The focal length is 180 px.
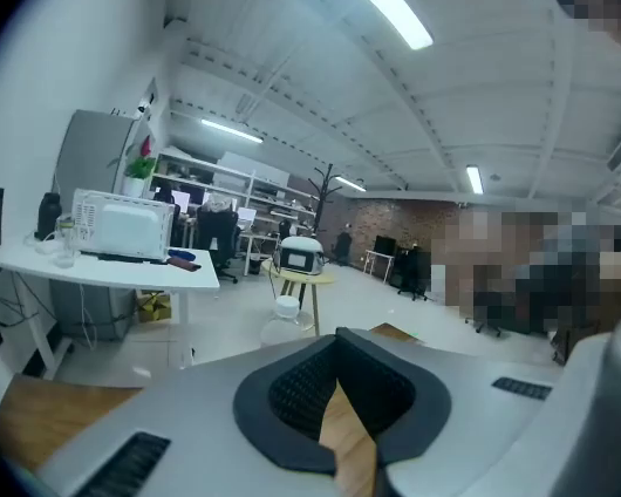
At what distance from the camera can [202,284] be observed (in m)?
0.638

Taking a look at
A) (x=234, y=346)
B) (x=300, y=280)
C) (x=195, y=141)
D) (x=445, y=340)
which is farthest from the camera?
(x=195, y=141)

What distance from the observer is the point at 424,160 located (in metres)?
2.992

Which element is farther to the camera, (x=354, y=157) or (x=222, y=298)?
(x=354, y=157)

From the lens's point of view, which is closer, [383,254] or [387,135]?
[387,135]

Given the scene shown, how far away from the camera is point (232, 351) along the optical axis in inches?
50.16

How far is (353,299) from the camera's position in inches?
117.73

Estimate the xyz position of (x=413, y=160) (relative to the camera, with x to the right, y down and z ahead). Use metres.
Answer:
(2.157, -1.931, 3.167)

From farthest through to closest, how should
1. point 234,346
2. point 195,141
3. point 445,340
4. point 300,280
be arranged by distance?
1. point 195,141
2. point 445,340
3. point 234,346
4. point 300,280

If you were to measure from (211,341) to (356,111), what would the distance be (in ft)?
11.145

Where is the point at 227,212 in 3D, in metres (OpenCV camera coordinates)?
(-1.057, -0.449, 2.172)

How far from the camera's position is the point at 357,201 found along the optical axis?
220.39 inches

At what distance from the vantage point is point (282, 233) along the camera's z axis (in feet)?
10.695

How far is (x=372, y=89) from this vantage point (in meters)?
1.725

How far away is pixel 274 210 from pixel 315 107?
2.388 m

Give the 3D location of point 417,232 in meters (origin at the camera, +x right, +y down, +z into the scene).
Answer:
(2.836, -0.426, 4.163)

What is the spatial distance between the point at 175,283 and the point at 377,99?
2.861 meters

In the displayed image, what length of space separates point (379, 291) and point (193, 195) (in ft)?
14.691

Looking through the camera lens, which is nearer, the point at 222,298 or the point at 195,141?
the point at 222,298

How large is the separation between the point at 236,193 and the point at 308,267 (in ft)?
10.205

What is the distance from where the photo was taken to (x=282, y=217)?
4.264 metres

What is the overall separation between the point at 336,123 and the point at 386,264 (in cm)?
378.7

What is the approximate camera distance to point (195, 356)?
3.604 feet
